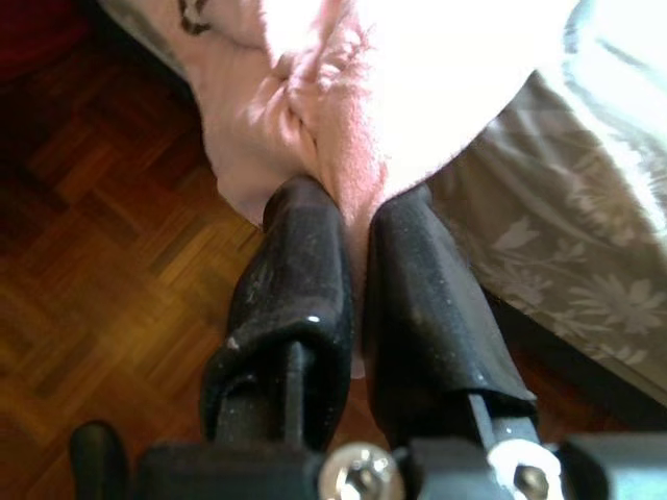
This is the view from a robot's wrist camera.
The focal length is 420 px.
The grey floral sheet at column 584, row 261 lies at roughly 395 mm from the camera.
The real-world distance between point column 172, row 435 and the grey floral sheet at column 584, row 261 is approximately 627 mm.
Straight-line distance, point column 195, row 257 to point column 365, row 153: 721 mm.
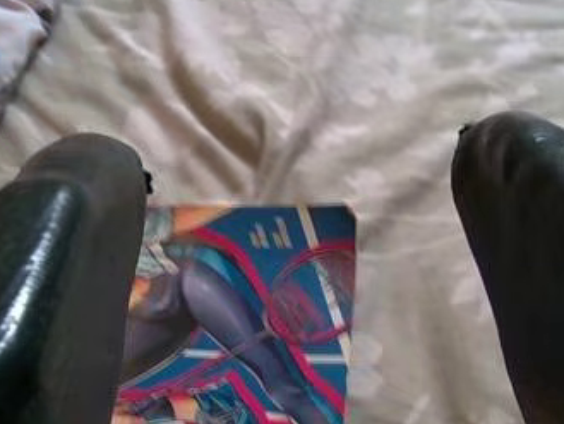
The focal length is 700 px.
Point column 420, row 112 lies at roughly 398 mm from the camera.
The real-world distance between the magazine at column 234, row 363 and point column 450, row 344 is approximately 99 mm.
Straight-line distance, point column 0, row 124 to point column 33, row 74: 43 mm.
